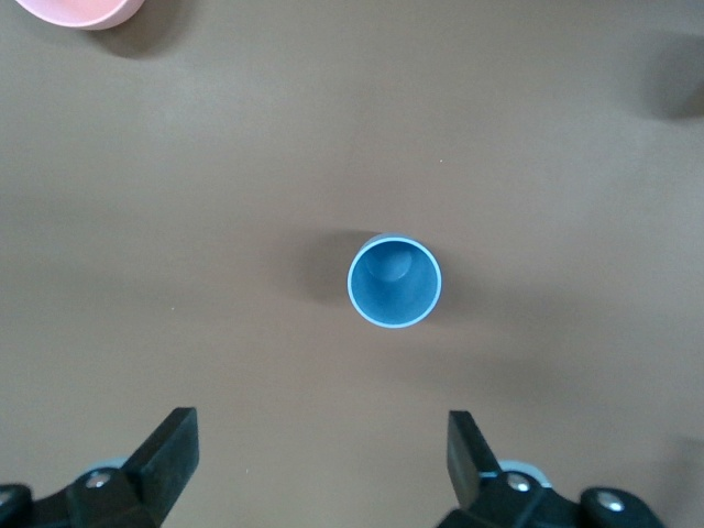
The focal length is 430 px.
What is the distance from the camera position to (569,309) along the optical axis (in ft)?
1.534

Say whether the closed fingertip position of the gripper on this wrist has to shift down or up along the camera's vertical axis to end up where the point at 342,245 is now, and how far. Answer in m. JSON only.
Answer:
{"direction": "up", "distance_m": 0.081}

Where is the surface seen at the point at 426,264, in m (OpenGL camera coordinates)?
(0.068, 0.001, -0.406)

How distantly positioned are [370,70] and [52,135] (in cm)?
34.1

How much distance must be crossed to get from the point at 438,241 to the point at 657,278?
0.242 metres

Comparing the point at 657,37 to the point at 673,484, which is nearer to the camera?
the point at 657,37

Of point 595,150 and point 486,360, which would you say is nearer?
point 595,150

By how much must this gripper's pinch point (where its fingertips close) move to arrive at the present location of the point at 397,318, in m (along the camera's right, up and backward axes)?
(0.049, 0.013, -0.217)

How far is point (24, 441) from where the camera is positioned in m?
0.527

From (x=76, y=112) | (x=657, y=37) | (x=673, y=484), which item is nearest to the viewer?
(x=657, y=37)

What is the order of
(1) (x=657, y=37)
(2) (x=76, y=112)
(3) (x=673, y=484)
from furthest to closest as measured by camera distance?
(3) (x=673, y=484), (2) (x=76, y=112), (1) (x=657, y=37)

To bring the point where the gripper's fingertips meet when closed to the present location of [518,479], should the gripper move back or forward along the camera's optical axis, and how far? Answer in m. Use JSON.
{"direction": "back", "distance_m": 0.060}

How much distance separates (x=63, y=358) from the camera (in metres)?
0.501

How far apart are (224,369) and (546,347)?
369mm

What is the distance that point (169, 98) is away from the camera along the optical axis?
0.434 m

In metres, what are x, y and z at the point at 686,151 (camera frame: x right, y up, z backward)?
(0.337, 0.116, -0.428)

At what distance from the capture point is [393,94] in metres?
0.426

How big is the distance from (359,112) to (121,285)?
0.326m

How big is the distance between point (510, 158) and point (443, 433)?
32.3 cm

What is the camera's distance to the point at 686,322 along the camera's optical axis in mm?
467

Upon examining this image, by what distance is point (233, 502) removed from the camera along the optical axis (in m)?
0.536

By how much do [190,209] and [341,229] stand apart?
0.164m

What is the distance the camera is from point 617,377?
1.584 feet

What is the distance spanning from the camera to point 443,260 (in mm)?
461

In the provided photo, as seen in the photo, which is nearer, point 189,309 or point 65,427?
point 189,309

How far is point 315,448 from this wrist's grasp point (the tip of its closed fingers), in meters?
0.389

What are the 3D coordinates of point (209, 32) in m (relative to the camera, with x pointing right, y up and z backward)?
(-0.144, 0.232, -0.419)
